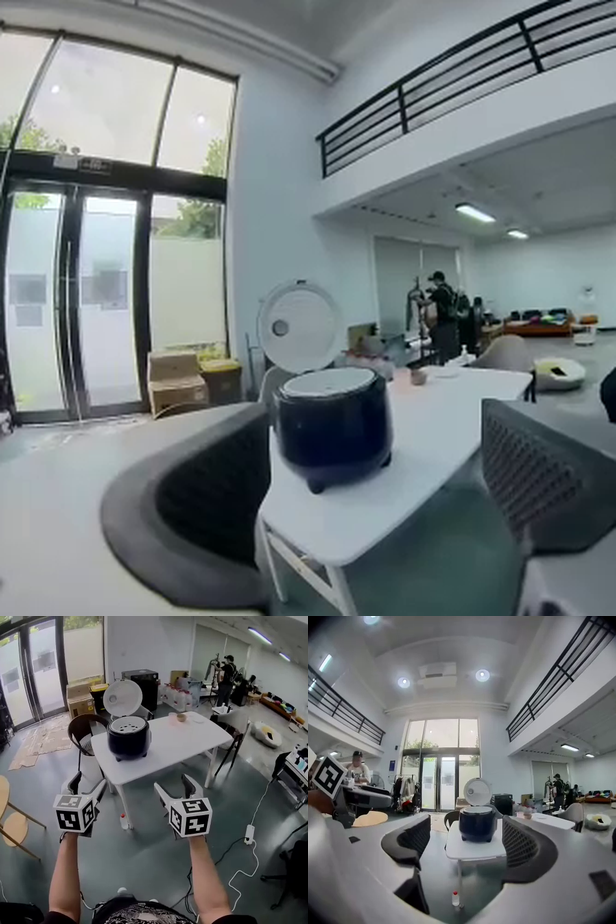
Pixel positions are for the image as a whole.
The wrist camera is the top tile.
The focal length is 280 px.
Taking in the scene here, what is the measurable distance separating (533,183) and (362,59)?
3511mm

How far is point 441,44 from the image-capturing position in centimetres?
233.1

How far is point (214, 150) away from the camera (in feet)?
12.515

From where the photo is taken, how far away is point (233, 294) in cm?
381.0

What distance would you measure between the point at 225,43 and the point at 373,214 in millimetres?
3966

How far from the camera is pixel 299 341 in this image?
878 millimetres

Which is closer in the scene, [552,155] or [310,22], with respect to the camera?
[552,155]

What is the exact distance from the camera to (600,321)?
480.2 cm

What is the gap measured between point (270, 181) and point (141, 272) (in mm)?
2165

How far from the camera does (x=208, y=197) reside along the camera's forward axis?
12.498 feet

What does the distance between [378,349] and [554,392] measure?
282.0 cm

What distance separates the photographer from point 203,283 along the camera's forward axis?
152.23 inches

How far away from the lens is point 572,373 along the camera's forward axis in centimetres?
305.0

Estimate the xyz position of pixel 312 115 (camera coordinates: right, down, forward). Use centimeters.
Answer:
(-6.8, -339.1, 435.6)

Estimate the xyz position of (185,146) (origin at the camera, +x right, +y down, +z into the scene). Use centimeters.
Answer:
(-183.5, -218.6, 360.1)

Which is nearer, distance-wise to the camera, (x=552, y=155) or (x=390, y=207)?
(x=552, y=155)

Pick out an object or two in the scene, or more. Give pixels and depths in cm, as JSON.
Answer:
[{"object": "cooker", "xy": [334, 429], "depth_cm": 59.5}]

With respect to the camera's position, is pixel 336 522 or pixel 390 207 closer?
pixel 336 522
